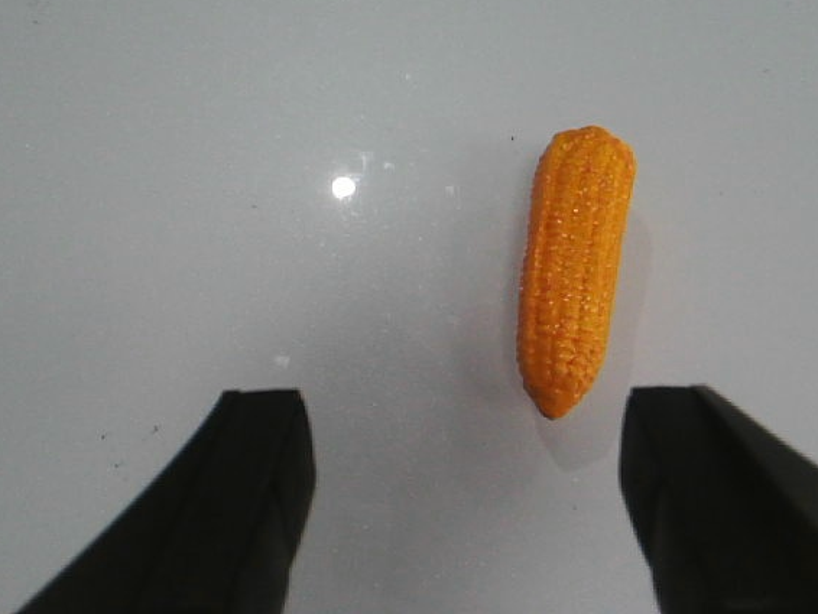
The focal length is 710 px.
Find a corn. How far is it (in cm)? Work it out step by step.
Pixel: (584, 179)
Endpoints: (545, 415), (592, 126)
Span in the image = sqrt((592 - 545)**2 + (415 - 126)**2) = 293 px
True span ~ 13.4 cm
Depth = focal length * true span / span in the image = 710 * 13.4 / 293 = 32.5 cm
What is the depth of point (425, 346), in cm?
33.3
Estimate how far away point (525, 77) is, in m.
0.397
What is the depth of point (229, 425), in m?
0.101
